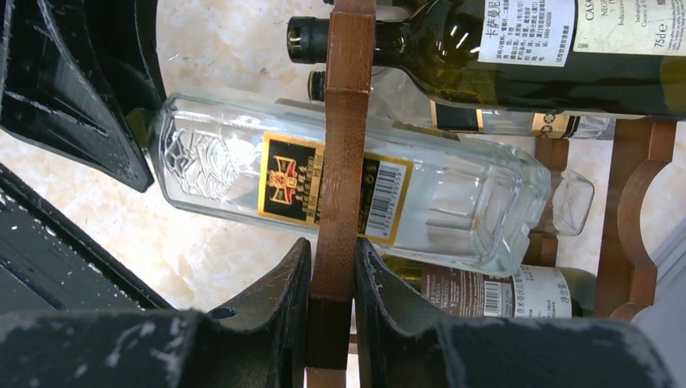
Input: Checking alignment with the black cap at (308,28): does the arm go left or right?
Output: left
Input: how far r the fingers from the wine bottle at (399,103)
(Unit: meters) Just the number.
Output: 0.197
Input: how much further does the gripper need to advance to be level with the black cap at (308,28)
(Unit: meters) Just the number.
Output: 0.138
